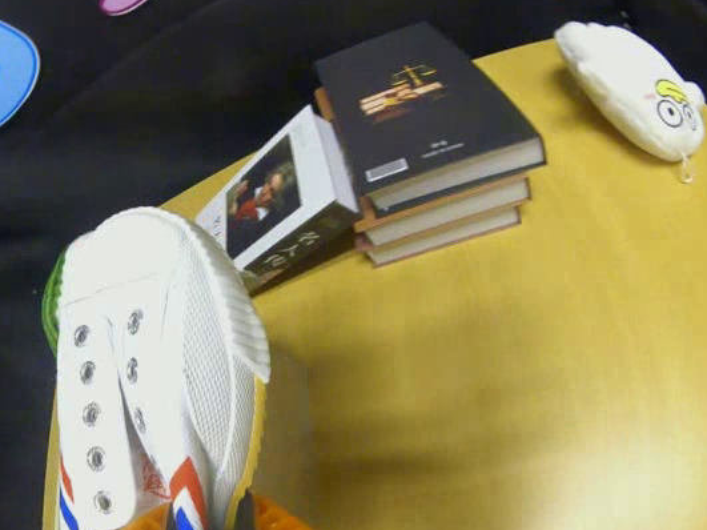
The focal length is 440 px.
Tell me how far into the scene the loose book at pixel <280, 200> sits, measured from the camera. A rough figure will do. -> Roughly 45 cm
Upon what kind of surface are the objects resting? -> The objects are resting on a smooth, yellowish tabletop.
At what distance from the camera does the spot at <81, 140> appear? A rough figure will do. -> Roughly 67 cm
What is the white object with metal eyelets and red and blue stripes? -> It is a shoe.
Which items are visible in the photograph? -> A shoe, several books and a small plush-like item with a cartoon face are visible, along with a few partly visible coloured shapes.
